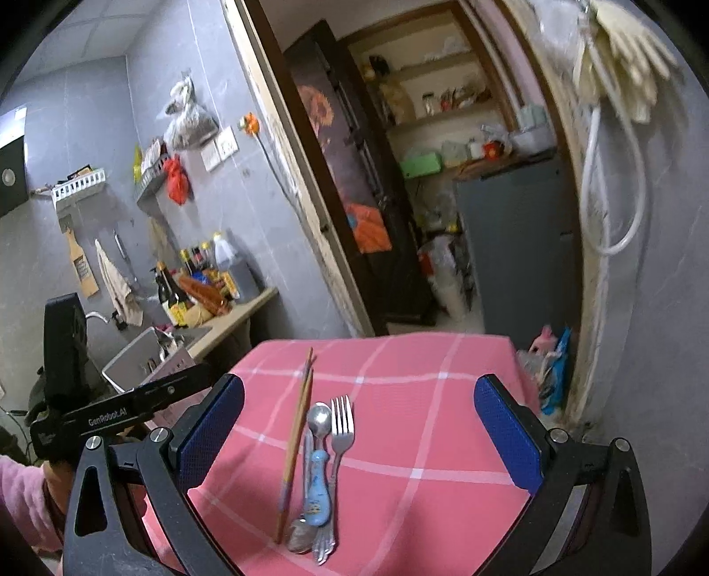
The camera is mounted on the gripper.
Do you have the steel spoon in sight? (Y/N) Y
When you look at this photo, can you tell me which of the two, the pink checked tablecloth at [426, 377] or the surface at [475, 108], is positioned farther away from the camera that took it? The surface at [475, 108]
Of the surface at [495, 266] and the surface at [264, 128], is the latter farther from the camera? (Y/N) N
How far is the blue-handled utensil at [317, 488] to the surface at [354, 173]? 58.1 in
